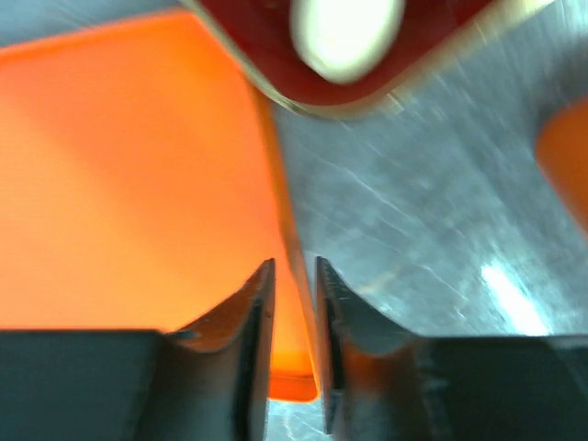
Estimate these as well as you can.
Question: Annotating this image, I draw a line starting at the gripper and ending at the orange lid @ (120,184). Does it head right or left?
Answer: left

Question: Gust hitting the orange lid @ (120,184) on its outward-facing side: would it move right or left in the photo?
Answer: right

